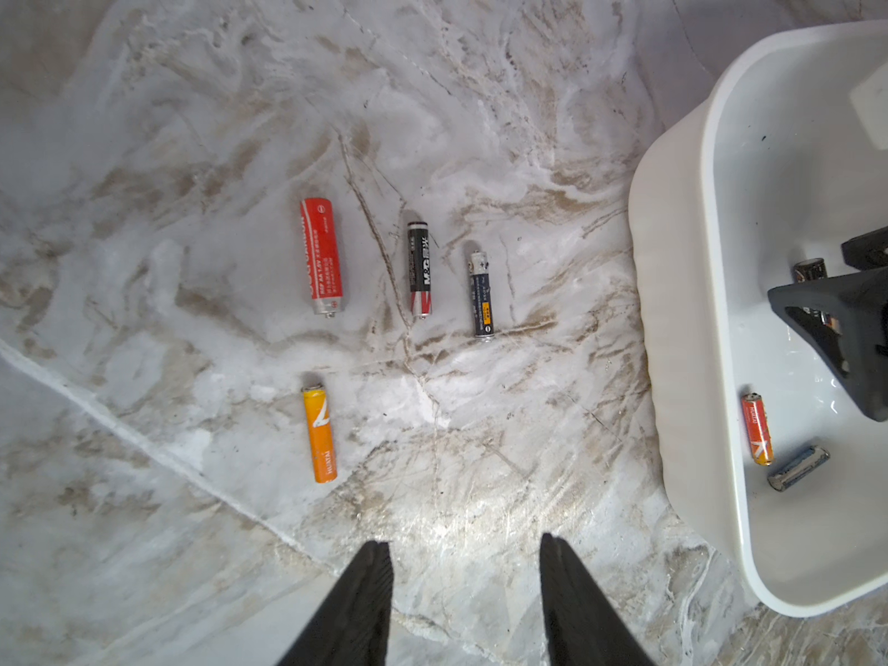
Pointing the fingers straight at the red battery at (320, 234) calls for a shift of 65mm to the left and 55mm up.
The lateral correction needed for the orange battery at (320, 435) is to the left.
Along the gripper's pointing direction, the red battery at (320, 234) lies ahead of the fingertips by 107mm.
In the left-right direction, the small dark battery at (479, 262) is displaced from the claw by 6mm to the right.
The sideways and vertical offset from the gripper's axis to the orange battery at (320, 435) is 69mm to the left and 26mm down.
